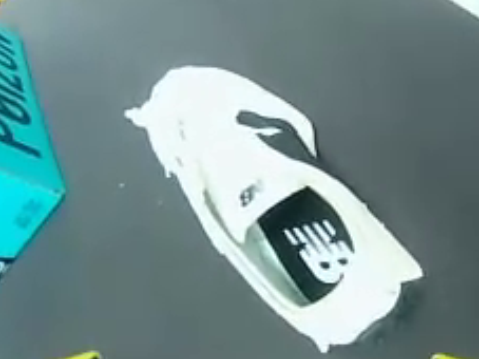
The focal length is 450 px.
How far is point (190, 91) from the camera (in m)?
0.342
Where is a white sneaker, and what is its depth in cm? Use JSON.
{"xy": [220, 163], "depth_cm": 29.4}
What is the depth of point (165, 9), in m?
0.503
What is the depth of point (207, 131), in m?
0.305
